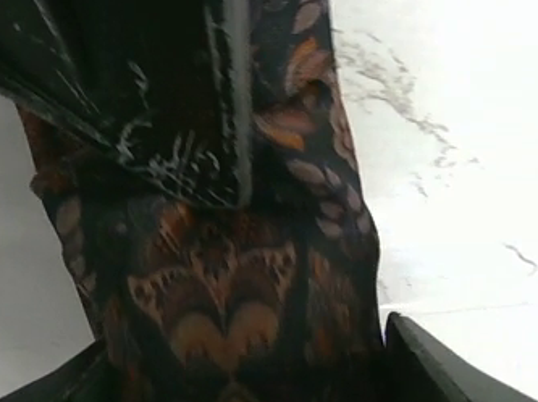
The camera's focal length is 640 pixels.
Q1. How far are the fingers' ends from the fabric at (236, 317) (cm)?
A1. 3.2cm

